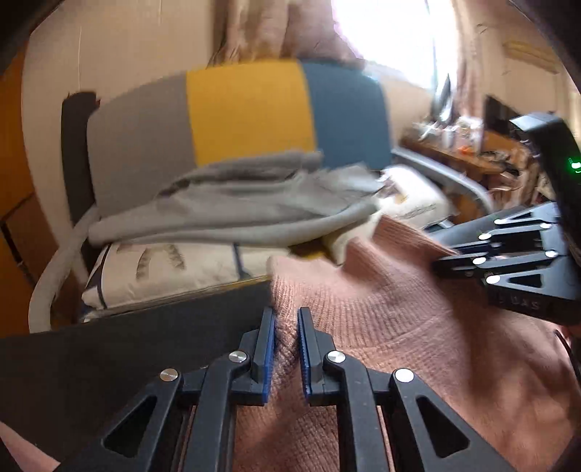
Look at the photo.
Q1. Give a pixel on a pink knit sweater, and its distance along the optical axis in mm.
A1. (399,345), 125mm

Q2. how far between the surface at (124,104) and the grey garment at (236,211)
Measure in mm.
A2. ~571mm

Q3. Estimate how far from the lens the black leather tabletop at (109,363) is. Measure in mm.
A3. ~156mm

